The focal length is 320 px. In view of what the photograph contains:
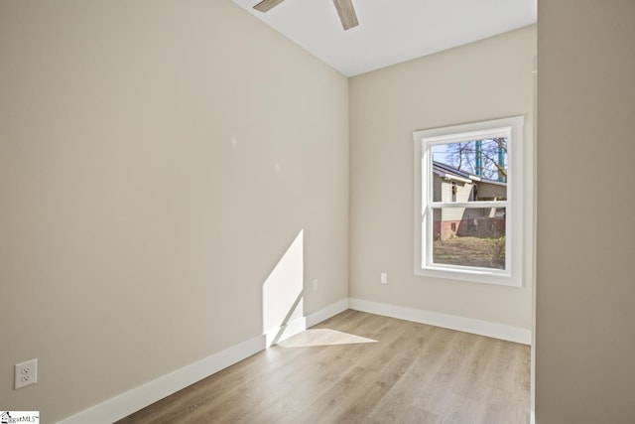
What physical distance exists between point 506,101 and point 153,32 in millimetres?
3051

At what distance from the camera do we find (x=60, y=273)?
67.6 inches

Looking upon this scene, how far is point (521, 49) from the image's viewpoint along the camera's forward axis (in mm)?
3021

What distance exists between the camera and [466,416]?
1956mm

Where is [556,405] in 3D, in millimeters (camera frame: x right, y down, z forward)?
(849, 689, 1152)

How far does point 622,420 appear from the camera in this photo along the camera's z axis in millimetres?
1056

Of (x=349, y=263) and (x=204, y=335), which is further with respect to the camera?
(x=349, y=263)

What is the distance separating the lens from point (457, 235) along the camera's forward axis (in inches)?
139

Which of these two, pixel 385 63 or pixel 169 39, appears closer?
pixel 169 39

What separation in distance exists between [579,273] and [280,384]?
1.97 m

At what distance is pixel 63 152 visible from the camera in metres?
1.72

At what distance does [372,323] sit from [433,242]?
1.13m

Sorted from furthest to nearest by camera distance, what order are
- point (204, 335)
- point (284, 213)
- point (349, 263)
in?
1. point (349, 263)
2. point (284, 213)
3. point (204, 335)

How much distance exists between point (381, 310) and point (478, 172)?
75.0 inches

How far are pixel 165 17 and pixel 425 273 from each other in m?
3.31

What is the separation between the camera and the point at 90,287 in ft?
6.00

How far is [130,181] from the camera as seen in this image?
6.57ft

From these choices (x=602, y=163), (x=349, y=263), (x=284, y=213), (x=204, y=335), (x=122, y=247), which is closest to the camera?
(x=602, y=163)

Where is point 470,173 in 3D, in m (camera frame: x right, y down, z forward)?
(1.63, -0.41, 3.44)

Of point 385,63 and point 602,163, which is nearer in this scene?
point 602,163

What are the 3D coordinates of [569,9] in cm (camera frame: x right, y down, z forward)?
(87, -70, 112)

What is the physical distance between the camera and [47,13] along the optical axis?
166 cm

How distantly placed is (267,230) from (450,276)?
2.01 m
